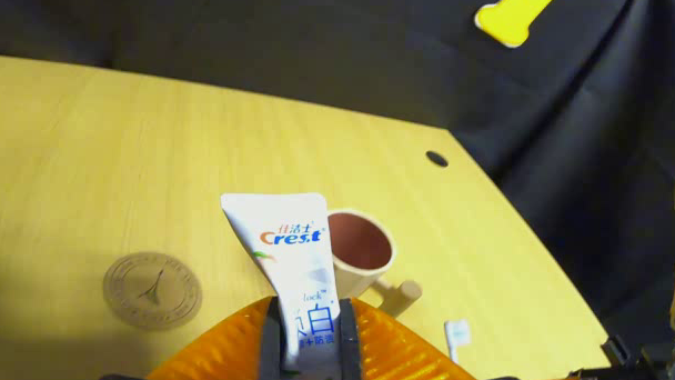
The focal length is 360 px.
Ranking the toothpaste at (296, 261) and the cup at (361, 252) by distance from the camera, which comes out farther? Answer: The cup
how far apart the desktop at (50, 183) and the toothpaste at (296, 261)
Don't use digits. Answer: Three hundred thirty-one millimetres
The spot at (321, 308) from the cup at (361, 252), distance? Don't use digits. Answer: One hundred ninety-nine millimetres
Depth reading at the desktop at (50, 183)? Don't use digits. Answer: Two hundred ninety-two millimetres
Is the spot at (199, 197) or the spot at (563, 277) the nearer one? Answer: The spot at (199, 197)
